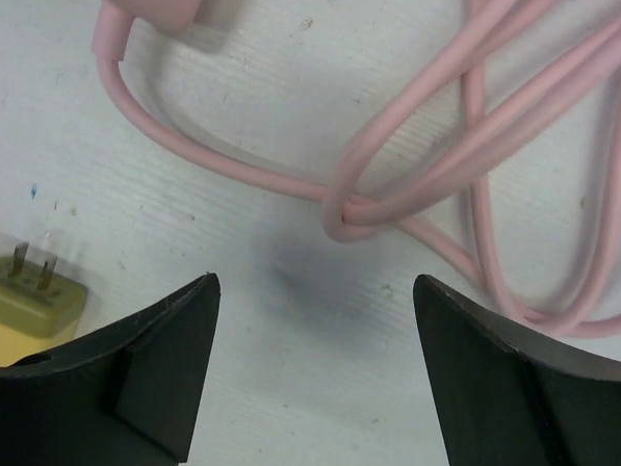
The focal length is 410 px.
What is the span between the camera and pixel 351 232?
175 mm

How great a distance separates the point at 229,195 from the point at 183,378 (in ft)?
0.28

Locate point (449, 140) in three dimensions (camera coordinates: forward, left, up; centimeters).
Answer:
(16.6, -5.7, 3.8)

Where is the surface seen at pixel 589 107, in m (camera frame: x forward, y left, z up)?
(0.160, -0.112, 0.050)

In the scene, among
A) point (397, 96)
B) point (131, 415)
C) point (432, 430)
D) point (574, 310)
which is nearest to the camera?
point (131, 415)

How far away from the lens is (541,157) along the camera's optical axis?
16.6cm

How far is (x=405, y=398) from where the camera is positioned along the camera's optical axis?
7.82 inches

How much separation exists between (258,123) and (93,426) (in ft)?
0.42

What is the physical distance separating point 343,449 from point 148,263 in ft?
0.44

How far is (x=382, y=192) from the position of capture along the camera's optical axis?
0.567 ft

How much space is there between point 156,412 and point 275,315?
9.8cm

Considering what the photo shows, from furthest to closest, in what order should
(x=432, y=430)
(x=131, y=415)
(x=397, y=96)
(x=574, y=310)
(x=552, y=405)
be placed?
(x=432, y=430) > (x=574, y=310) > (x=397, y=96) > (x=131, y=415) > (x=552, y=405)

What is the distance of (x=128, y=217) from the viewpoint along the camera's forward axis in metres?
0.18

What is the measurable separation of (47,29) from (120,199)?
0.07 metres

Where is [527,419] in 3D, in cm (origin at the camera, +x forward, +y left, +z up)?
(6.7, -3.6, -3.1)

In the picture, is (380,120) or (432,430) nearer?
(380,120)

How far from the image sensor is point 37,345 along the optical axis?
169mm

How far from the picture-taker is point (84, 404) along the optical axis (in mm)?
66

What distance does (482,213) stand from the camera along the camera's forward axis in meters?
0.16

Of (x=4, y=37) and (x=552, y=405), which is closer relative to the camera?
(x=552, y=405)

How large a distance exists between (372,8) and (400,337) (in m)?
0.14

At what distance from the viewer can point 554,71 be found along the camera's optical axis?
0.16 metres
